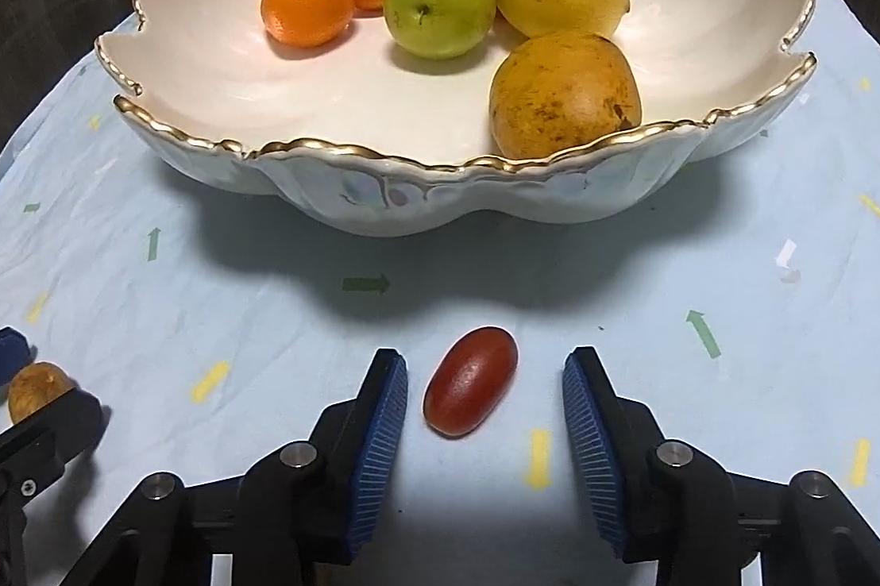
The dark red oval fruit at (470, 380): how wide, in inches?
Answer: Approx. 0.7 inches.
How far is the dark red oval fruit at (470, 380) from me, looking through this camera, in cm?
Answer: Approx. 11.3 centimeters.
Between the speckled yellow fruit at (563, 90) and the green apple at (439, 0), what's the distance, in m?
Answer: Approx. 0.081 meters.
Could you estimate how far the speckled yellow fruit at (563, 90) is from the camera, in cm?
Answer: Approx. 13.0 centimeters.
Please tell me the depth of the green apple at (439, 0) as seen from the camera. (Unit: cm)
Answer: Approx. 17.8 centimeters.
